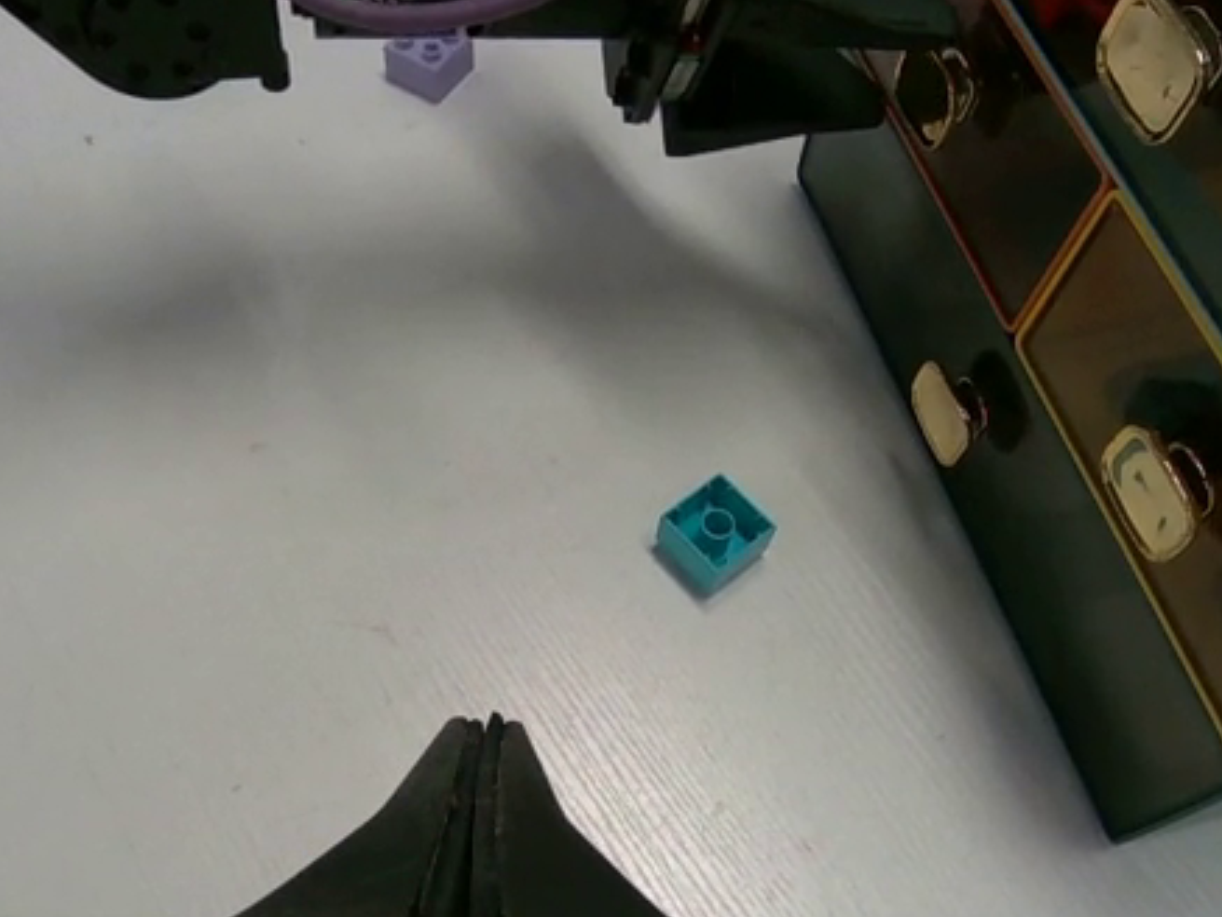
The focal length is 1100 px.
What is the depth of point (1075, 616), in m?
0.380
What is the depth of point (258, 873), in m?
0.381
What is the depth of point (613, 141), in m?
0.527
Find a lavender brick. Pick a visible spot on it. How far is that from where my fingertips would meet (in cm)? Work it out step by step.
Where the fingertips would meet: at (485, 748), depth ≈ 14.9 cm
Lavender brick: at (434, 60), depth ≈ 52.1 cm
Ahead = object depth − fingertip depth = 52.1 − 14.9 = 37.2 cm
Right of the fingertips ≈ -4.0 cm
Down from the fingertips ≈ -28.7 cm
Straight-line distance = √(ahead² + right² + down²) = √(37.2² + (-4.0)² + (-28.7)²) = 47.2 cm
